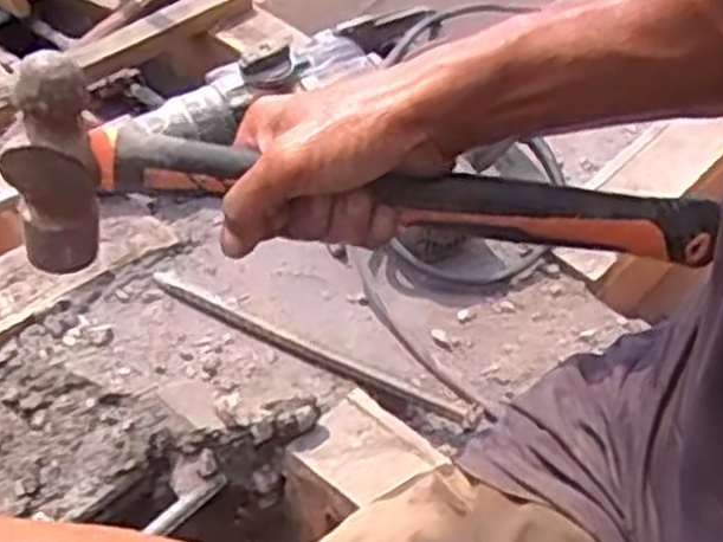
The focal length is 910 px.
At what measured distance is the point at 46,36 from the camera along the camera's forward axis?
0.94 m

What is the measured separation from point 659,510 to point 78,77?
12.74 inches

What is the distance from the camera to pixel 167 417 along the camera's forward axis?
62.6cm

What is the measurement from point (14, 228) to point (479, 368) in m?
0.37

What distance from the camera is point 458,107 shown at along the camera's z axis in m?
0.43

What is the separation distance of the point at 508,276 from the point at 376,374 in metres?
0.15

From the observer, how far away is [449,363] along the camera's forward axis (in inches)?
26.26

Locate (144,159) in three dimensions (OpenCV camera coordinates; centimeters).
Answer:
(-10.3, -5.3, 44.0)

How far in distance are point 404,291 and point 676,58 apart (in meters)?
0.32

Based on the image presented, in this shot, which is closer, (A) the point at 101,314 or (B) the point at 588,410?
(B) the point at 588,410

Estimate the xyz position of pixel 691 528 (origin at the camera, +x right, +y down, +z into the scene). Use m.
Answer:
(0.127, 0.099, 0.346)

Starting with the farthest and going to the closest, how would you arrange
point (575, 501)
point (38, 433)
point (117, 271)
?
point (117, 271)
point (38, 433)
point (575, 501)

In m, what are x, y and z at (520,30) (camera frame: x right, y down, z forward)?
(0.076, -0.116, 0.436)

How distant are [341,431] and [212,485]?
3.80 inches

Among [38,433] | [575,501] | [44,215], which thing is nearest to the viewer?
[575,501]

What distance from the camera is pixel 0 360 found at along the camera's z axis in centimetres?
63.9

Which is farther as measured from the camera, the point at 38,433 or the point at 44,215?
the point at 38,433

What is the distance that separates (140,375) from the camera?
64.0 centimetres

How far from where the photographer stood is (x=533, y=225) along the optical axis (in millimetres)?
470

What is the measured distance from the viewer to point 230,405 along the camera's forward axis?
0.61m

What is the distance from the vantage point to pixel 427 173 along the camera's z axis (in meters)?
0.46

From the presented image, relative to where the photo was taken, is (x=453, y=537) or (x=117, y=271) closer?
(x=453, y=537)

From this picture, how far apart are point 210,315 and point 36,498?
169 mm
